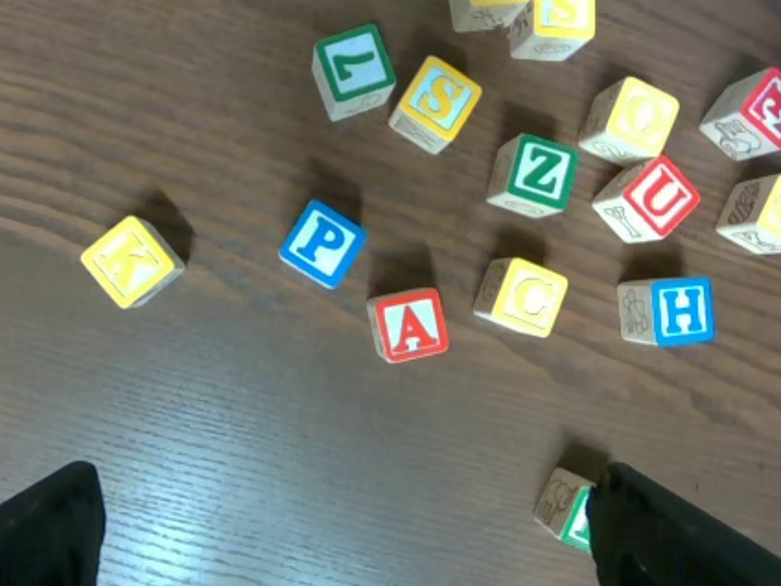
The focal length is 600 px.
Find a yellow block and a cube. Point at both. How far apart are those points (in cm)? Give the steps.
Yellow block: pixel (531, 295), depth ≈ 27.7 cm
Cube: pixel (441, 98), depth ≈ 27.3 cm
Gap across the image ≈ 10.0 cm
Depth gap = 27.7 - 27.3 = 0.4 cm
Distance = √(gap across the image² + depth gap²) = √(10.0² + 0.4²) = 10.0 cm
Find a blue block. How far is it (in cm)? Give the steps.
Position in the image: (682, 295)
Opposite edges: (680, 280), (687, 344)
Size in the image = √((687 - 680)² + (344 - 280)²) = 64 px
Real size ≈ 3.1 cm
Distance = focal length × real size / size in the image = 600 × 3.1 / 64 = 29.1 cm
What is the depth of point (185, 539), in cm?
29.3
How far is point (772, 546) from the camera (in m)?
0.32
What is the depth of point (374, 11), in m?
0.30
